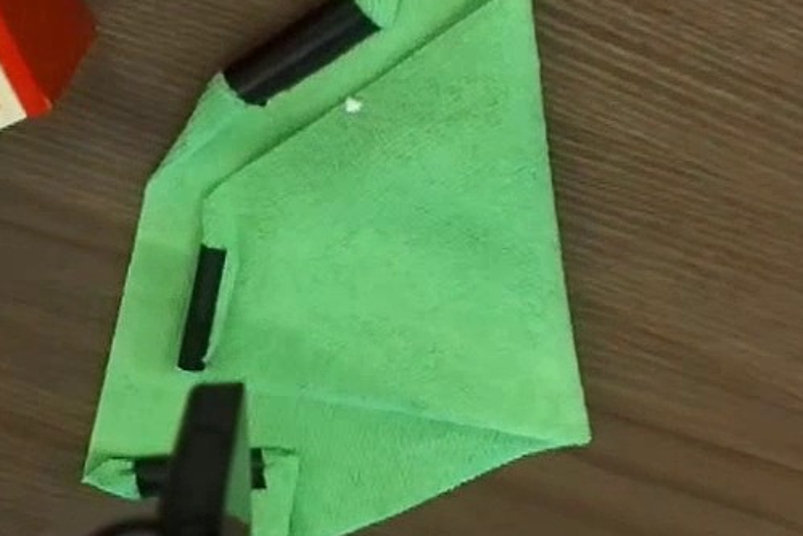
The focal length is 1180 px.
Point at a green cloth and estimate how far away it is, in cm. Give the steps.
Position in the image: (369, 185)
Edge pixels: (126, 284), (555, 227)
Size in the image = √((555 - 126)² + (284 - 227)²) = 433 px
Real size ≈ 15.8 cm
Depth = focal length × real size / size in the image = 1180 × 15.8 / 433 = 43.1 cm
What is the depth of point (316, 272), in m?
0.428
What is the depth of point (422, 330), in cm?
43.5
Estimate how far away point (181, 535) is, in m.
0.116
